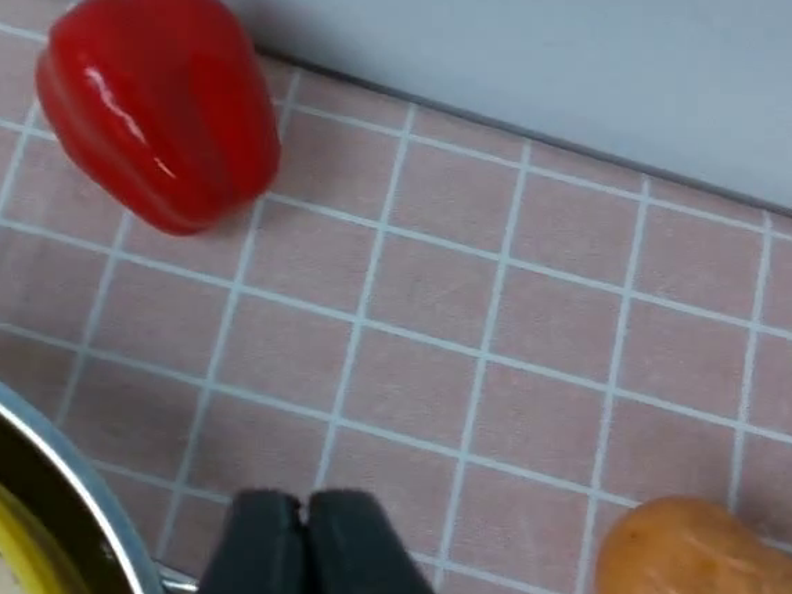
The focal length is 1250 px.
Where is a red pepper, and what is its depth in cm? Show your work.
Location: (150, 81)
Endpoints: (74, 9), (260, 195)
Size in the image = √((260 - 74)² + (195 - 9)²) = 263 px
True size ≈ 9.1 cm
Distance from the camera = focal length · true size / size in the image = 1250 · 9.1 / 263 = 43.3 cm
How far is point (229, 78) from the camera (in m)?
0.44
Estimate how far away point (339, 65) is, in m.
0.50
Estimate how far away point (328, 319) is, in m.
0.47
